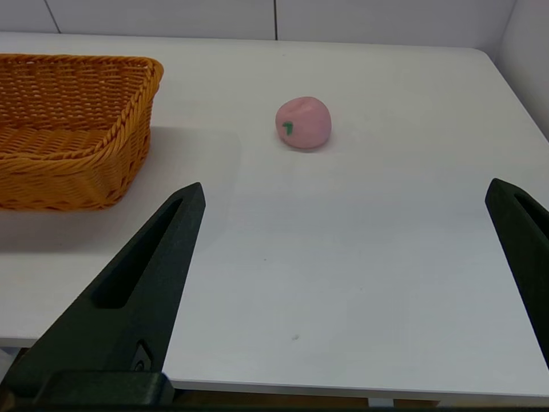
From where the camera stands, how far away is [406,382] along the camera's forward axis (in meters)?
0.230

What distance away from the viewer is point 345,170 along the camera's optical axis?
39.2cm

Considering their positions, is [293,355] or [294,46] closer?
[293,355]

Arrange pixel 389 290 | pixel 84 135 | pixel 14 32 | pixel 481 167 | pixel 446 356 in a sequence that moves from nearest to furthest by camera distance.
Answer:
pixel 446 356 → pixel 389 290 → pixel 481 167 → pixel 84 135 → pixel 14 32

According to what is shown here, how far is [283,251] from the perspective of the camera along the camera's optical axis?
1.040 feet

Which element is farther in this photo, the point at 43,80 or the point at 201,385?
the point at 43,80

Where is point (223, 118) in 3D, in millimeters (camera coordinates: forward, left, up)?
(483, 63, 113)

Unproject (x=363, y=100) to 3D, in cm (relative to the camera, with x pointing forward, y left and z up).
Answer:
(50.4, -12.5, 14.7)

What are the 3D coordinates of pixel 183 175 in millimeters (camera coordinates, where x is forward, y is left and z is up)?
(402, 95, 32)

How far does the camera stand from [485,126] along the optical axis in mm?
444

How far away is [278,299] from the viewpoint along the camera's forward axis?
0.927 ft

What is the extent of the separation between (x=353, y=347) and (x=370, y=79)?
42.8 cm

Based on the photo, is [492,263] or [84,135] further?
[84,135]

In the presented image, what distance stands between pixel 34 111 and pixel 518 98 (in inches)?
26.16

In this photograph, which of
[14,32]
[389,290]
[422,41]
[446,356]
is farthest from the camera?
[14,32]

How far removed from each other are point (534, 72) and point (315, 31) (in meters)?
0.361

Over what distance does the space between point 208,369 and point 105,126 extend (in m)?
0.329

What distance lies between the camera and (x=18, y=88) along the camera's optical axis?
1.444 ft

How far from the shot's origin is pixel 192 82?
1.852ft

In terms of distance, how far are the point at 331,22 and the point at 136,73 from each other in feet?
1.239

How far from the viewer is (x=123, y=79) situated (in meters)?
0.424

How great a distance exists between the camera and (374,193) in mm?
364

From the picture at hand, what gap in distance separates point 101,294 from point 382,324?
8.73 inches
